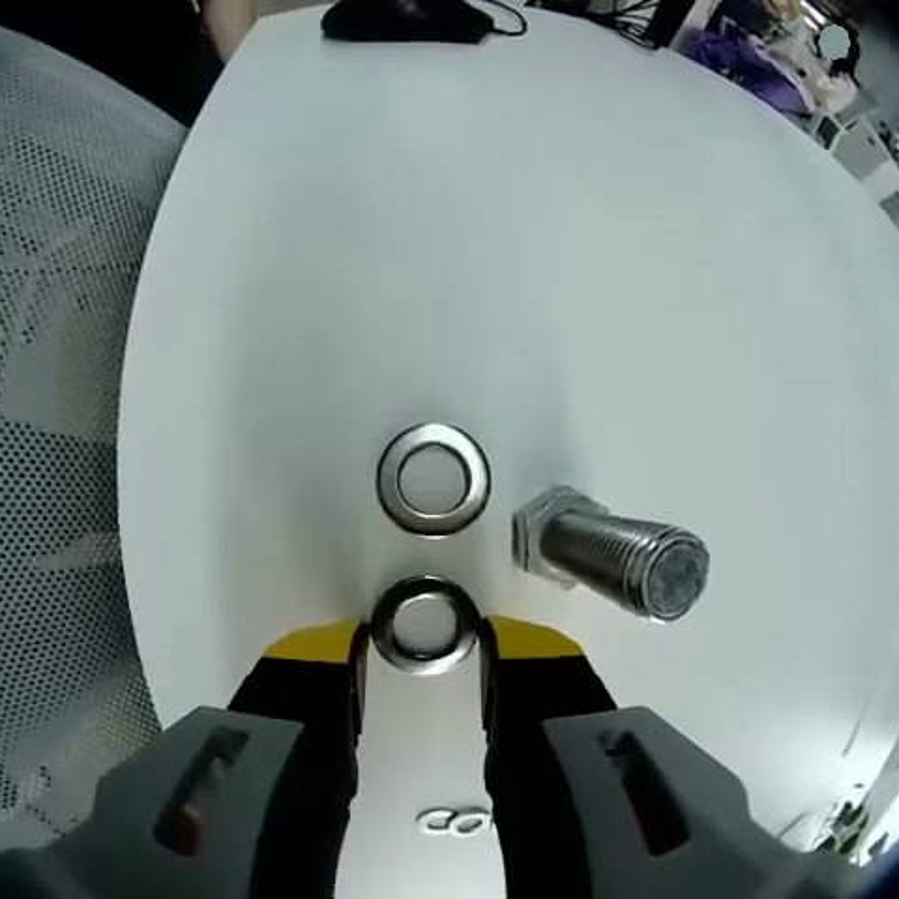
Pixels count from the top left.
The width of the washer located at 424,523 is 1.5 inches.
